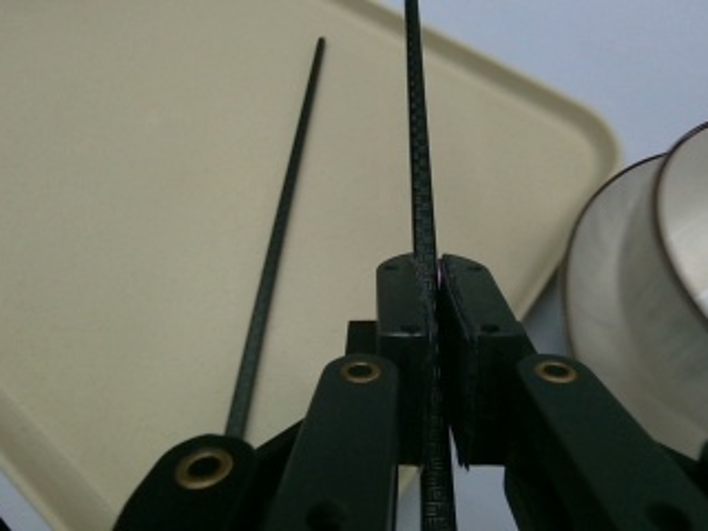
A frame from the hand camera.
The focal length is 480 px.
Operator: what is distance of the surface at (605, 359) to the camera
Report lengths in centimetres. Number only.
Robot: 14.7
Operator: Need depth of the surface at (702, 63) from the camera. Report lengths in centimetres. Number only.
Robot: 26.8
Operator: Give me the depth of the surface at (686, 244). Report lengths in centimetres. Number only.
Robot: 15.9
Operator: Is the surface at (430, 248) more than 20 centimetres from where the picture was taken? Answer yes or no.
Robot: No
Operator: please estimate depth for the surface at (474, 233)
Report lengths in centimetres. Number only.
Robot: 20.1
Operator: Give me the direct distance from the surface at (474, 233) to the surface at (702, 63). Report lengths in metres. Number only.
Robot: 0.199
